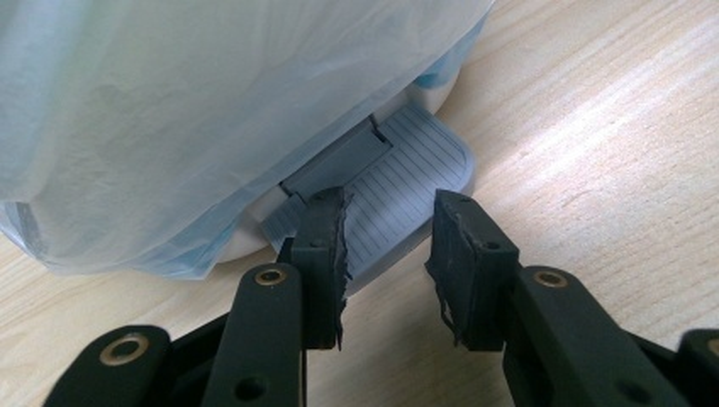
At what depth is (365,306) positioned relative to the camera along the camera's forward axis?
0.111 m

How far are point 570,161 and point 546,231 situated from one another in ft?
0.080

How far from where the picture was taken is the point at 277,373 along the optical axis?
4.6 cm

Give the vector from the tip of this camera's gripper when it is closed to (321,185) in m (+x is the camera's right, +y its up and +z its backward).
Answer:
(-0.023, 0.012, -0.008)

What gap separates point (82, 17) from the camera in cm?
3.9

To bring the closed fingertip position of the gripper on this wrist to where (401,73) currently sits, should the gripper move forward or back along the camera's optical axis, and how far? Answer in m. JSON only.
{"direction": "back", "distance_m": 0.021}

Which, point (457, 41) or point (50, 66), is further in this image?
point (457, 41)

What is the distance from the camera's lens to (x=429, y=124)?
0.118 m

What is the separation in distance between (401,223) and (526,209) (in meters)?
0.037

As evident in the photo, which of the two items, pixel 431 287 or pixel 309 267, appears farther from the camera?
pixel 431 287

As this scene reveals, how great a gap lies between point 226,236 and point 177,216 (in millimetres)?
25

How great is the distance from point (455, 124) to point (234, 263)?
9.7cm

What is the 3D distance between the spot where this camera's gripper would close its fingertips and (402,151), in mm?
24

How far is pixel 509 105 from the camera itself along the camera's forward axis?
0.424 ft

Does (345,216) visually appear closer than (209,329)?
No

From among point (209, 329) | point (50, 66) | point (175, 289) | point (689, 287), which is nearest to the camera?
point (50, 66)

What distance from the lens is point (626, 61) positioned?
0.121m

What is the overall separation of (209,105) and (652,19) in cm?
14.9

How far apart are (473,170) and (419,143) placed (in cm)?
1.9

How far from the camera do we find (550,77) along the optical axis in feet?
0.424

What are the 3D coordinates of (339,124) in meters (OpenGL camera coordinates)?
(-0.005, 0.020, -0.095)

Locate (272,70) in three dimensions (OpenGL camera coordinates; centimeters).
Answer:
(-1.7, 2.6, -7.3)

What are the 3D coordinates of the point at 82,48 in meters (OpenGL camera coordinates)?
(-0.032, 0.018, -0.042)

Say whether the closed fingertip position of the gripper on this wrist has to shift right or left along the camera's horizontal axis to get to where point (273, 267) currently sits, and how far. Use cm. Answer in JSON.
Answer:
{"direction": "left", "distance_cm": 2.7}

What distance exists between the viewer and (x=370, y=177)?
117mm

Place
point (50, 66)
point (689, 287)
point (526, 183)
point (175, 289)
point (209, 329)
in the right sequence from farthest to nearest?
1. point (175, 289)
2. point (526, 183)
3. point (689, 287)
4. point (209, 329)
5. point (50, 66)

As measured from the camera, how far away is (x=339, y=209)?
0.093 m
